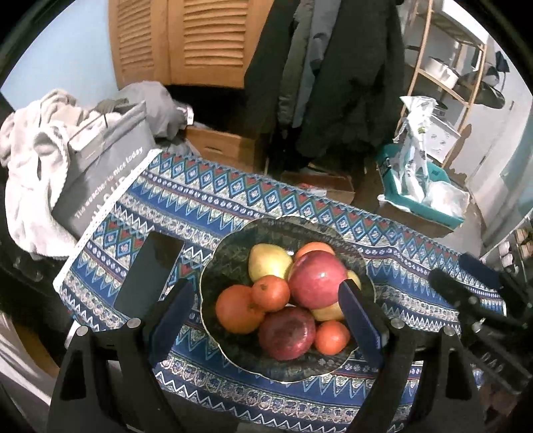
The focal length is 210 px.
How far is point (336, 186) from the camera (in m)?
0.759
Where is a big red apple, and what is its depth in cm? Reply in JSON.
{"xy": [316, 280], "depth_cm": 20.9}
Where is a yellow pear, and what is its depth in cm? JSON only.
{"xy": [268, 260], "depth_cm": 27.3}
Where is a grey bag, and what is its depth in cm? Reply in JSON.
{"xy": [100, 177], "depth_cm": 32.3}
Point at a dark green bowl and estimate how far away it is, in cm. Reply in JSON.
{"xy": [233, 240], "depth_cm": 31.3}
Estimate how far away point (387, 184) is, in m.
0.525
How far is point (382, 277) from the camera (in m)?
0.299
